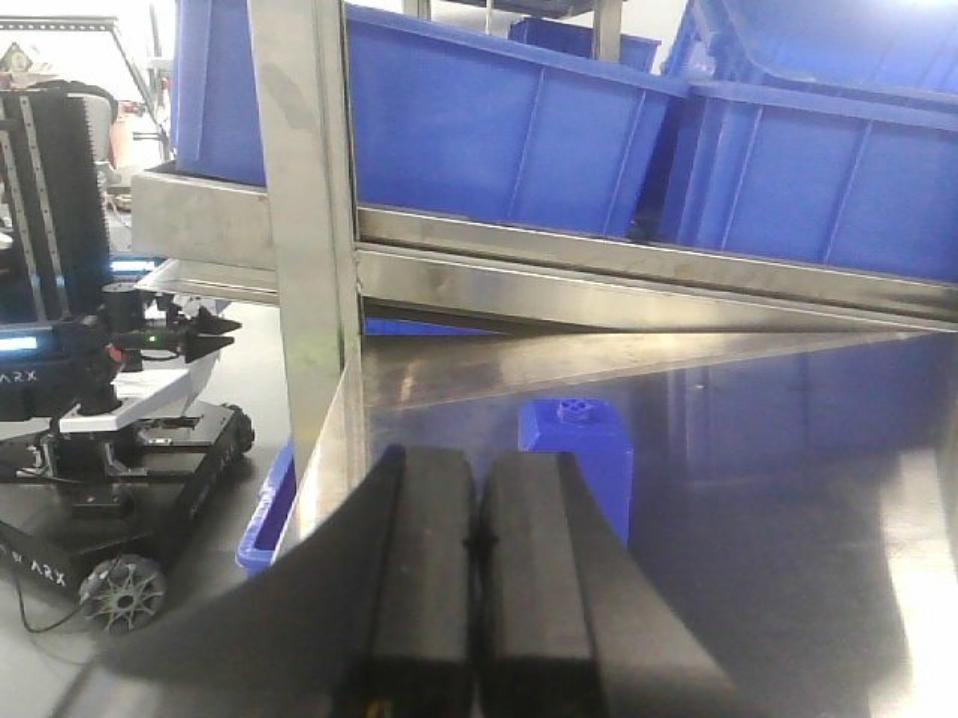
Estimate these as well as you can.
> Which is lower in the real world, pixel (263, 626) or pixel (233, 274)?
pixel (233, 274)
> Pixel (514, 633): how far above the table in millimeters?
approximately 169 mm
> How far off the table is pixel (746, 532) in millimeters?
approximately 0 mm
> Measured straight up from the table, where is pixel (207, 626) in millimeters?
approximately 174 mm
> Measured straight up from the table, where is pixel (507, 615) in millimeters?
approximately 168 mm
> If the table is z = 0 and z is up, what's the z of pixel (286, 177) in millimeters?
approximately 133 mm
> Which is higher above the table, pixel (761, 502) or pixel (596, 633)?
pixel (596, 633)
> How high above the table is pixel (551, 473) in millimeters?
approximately 167 mm
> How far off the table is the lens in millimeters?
approximately 222 mm
